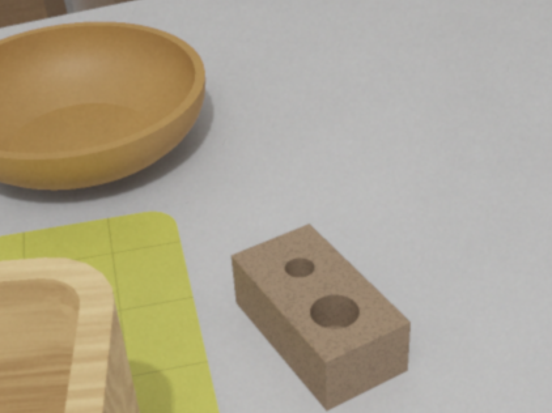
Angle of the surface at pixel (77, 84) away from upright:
54°
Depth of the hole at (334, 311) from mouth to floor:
0.015 m
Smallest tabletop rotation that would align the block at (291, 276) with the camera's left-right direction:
60°
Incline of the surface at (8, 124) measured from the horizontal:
30°
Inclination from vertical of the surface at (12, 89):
45°
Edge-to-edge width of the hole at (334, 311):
0.017 m
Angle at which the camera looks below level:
37°
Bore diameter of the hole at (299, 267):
0.011 m
